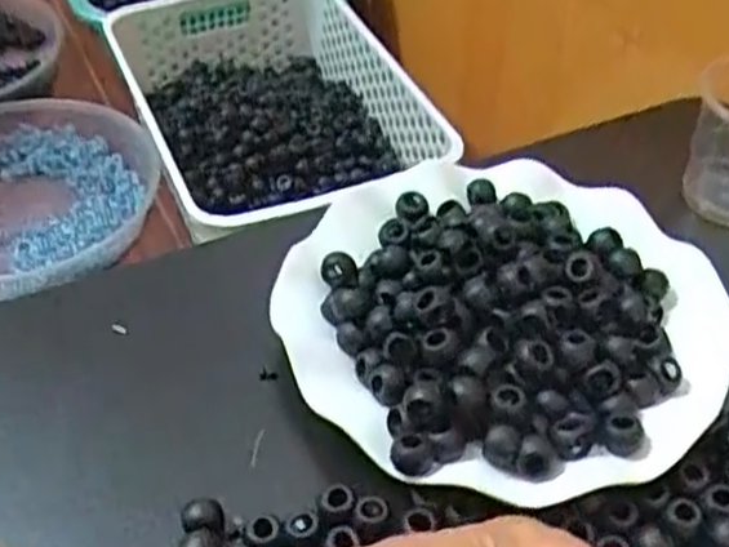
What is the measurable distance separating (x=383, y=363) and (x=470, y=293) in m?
0.043

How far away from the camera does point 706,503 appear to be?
0.330 metres

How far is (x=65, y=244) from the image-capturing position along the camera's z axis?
723mm

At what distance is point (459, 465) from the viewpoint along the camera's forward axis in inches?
12.76

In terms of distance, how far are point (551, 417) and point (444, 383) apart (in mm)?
42

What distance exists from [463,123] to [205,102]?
211 mm

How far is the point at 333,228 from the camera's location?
1.327 ft

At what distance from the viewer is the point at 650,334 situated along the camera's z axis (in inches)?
14.17

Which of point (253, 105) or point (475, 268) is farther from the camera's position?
point (253, 105)

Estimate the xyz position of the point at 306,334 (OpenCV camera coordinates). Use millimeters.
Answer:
(-24, 25, 368)

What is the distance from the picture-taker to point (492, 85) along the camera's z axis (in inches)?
28.48

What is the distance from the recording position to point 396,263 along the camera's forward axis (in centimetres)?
38.0

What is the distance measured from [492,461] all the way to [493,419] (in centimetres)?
1.5

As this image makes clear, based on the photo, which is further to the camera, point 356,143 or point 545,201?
point 356,143

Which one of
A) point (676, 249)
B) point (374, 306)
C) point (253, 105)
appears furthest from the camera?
point (253, 105)

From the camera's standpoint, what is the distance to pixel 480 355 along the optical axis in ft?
1.104

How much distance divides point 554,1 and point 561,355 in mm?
396

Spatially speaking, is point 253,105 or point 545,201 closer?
point 545,201

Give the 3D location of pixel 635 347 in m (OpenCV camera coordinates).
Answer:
(0.105, 0.029, 0.355)

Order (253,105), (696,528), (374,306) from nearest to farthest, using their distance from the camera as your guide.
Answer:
(696,528)
(374,306)
(253,105)

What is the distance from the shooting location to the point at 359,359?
1.176 feet

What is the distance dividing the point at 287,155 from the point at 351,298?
1.152 ft

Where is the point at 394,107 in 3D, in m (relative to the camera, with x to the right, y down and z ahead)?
(0.023, -0.132, 0.719)
